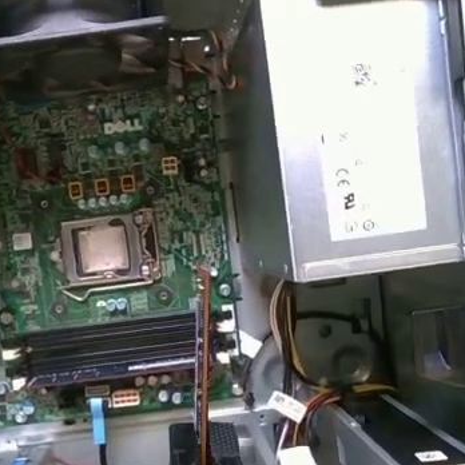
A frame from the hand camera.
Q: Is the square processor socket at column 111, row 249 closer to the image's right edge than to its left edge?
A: no
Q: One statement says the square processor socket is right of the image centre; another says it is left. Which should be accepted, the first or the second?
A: the second
